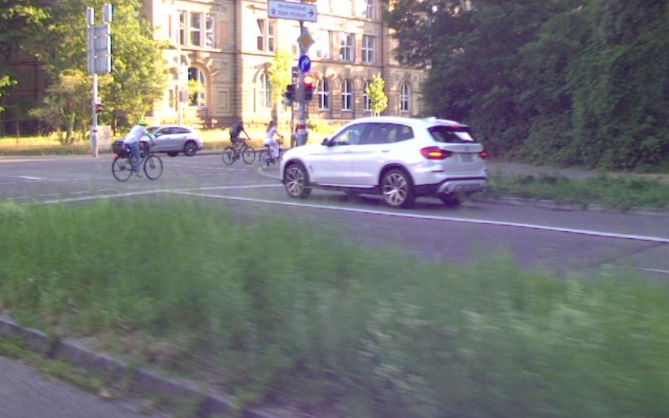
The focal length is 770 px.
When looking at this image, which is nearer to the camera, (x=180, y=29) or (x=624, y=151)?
(x=624, y=151)

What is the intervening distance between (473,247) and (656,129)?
13.9 metres

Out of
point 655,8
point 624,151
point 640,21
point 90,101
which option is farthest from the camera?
point 90,101

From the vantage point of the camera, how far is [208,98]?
63.6 metres

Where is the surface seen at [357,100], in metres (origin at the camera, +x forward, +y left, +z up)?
(76.63, -2.41, 10.56)

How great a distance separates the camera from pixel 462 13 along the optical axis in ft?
82.2

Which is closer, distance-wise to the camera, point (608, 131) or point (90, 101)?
point (608, 131)

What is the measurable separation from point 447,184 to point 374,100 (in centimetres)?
5349

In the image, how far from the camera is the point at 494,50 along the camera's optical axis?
80.7 ft

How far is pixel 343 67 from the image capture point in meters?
74.9

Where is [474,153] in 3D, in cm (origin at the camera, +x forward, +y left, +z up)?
(1422, -260, 100)

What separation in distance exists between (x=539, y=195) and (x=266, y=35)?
53.7m

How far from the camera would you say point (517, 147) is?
26167 millimetres

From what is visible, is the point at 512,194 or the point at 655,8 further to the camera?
the point at 655,8

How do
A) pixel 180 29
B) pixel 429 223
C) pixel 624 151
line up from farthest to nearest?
pixel 180 29 > pixel 624 151 > pixel 429 223

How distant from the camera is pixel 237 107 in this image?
64.9 m

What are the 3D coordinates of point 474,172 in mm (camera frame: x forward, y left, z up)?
(14206, -2592, 665)

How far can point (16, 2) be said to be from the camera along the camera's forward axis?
55.2 m

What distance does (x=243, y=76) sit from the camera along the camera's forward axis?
64.5m

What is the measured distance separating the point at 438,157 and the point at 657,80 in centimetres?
1072

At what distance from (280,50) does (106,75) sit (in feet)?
90.8

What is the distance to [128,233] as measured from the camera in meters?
7.99

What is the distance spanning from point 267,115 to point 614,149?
157 feet
